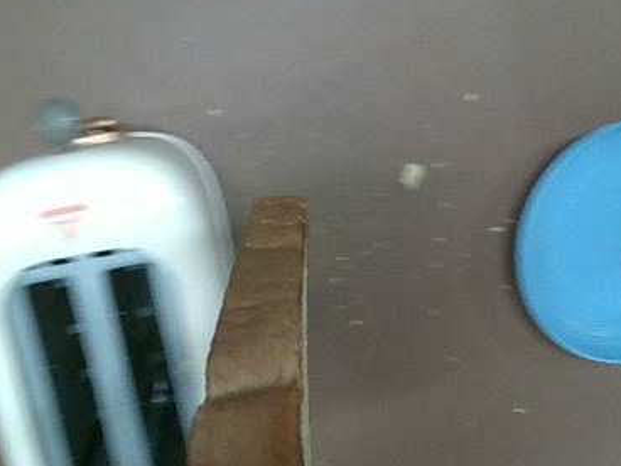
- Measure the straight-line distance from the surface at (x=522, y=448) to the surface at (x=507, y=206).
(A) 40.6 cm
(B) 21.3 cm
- (B)
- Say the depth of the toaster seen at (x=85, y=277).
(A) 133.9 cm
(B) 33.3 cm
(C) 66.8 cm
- (B)
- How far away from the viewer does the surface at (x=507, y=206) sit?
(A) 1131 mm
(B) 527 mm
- (B)
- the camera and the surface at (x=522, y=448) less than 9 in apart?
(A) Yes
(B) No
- (B)
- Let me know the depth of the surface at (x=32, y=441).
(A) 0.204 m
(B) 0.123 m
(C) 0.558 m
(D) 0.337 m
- (D)
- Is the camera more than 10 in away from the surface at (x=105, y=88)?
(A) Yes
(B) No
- (A)
